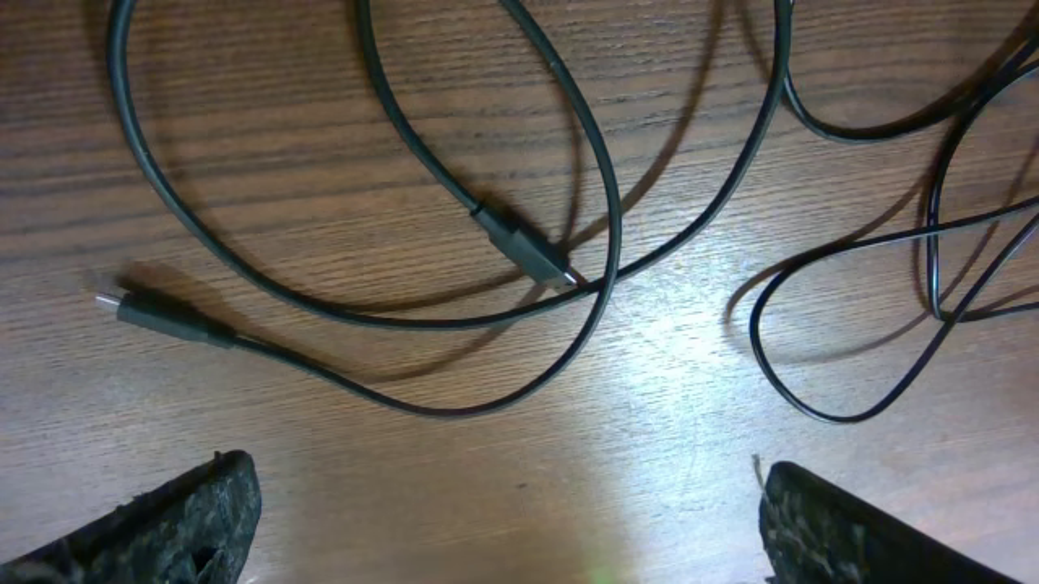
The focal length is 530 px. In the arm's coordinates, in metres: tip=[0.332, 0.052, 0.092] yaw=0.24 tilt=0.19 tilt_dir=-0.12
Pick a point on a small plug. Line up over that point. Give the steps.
Small plug: at (153, 310)
Where the gripper would land: (464, 253)
Gap right in the picture ≈ -0.100 m
Gap up in the picture ≈ -0.010 m
Picture right, in the arm's axes = (cos(yaw), sin(yaw)) = (cos(0.24), sin(0.24)) = (0.971, 0.238)
Picture up, in the arm's axes = (-sin(yaw), cos(yaw)) = (-0.238, 0.971)
Move = gap right × picture right + gap up × picture up = -0.100 × (0.971, 0.238) + (-0.010) × (-0.238, 0.971) = (-0.095, -0.034) m
Target = tip + move = (0.332, 0.052) + (-0.095, -0.034) = (0.237, 0.018) m
Length of the move = √((-0.095)² + (-0.034)²) = 0.101 m
Lined up before moving (within 0.02 m)? 0.101 ≥ 0.02, so no
